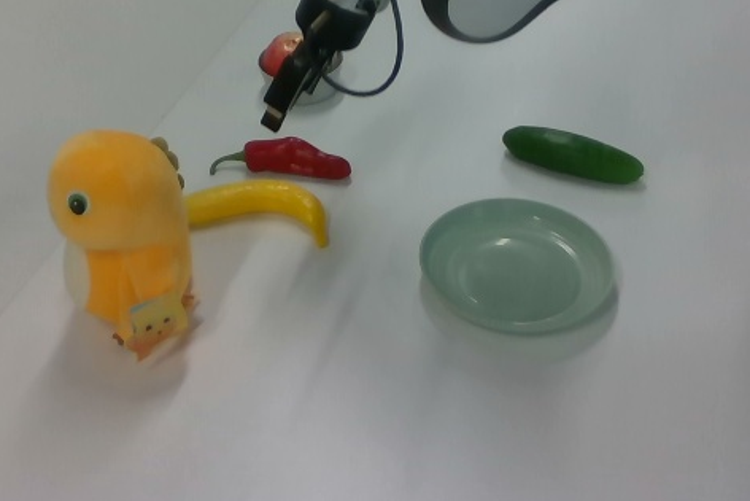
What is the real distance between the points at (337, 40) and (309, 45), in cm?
3.0
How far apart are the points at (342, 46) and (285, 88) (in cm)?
7.1
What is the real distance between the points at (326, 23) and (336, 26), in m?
0.010
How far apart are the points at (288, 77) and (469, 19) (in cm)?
21.2
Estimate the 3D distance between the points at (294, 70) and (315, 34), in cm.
4.2
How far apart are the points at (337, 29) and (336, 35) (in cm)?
0.8
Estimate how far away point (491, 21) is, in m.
0.820
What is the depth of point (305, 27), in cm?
96.4
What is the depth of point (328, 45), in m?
0.965
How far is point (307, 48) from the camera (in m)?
0.972
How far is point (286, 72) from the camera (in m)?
0.959
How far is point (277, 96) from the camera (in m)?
0.982
